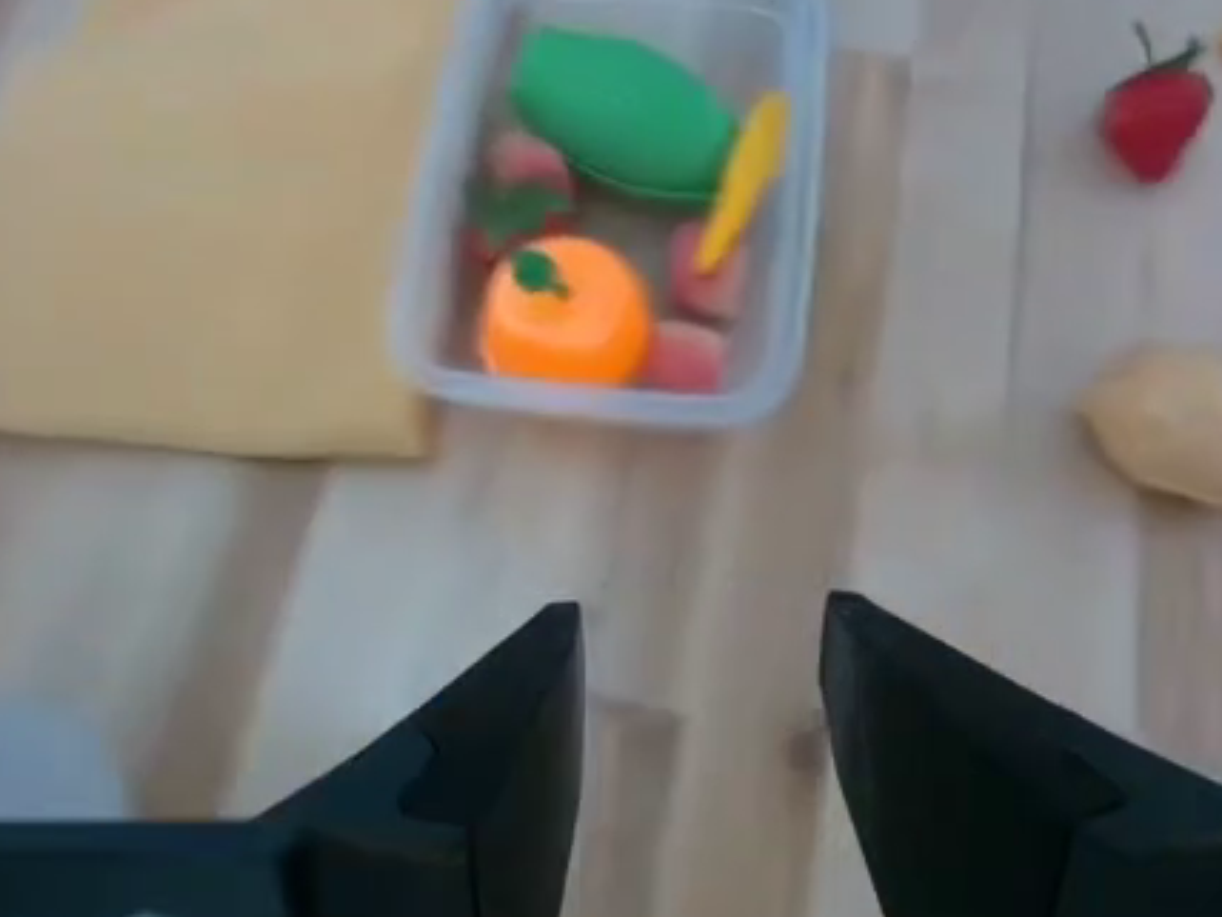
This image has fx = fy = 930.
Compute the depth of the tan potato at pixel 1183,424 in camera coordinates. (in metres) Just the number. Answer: 0.270
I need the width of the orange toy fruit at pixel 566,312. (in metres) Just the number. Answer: 0.051
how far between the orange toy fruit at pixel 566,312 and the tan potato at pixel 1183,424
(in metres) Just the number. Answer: 0.184
